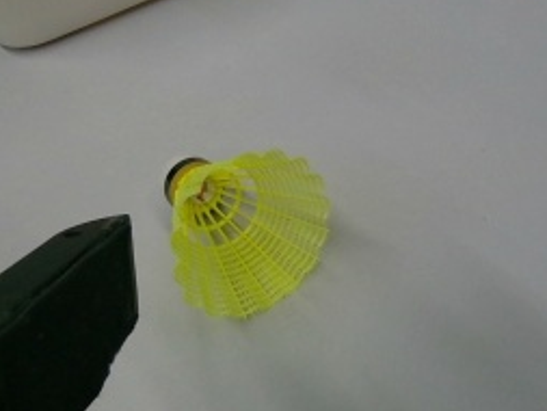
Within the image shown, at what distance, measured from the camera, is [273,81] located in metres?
0.287

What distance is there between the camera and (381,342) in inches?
6.57

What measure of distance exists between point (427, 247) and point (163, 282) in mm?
110

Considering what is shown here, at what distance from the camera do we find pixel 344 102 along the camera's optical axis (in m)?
0.263

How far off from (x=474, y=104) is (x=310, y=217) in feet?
0.403

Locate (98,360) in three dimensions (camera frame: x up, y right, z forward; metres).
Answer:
(-0.026, -0.029, 0.081)

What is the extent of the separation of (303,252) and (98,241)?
12.0 centimetres

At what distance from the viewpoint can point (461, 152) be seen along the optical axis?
22.2 centimetres

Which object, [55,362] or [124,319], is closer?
[55,362]

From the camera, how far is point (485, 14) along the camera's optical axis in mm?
308

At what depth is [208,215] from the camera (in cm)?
21.0

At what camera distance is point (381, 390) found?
15.6 cm

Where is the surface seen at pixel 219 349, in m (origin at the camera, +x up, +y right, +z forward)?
(-0.053, -0.019, 0.177)

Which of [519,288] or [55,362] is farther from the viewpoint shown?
[519,288]

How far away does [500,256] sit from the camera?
0.181 meters

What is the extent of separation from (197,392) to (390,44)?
0.780ft

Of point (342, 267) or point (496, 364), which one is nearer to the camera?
point (496, 364)
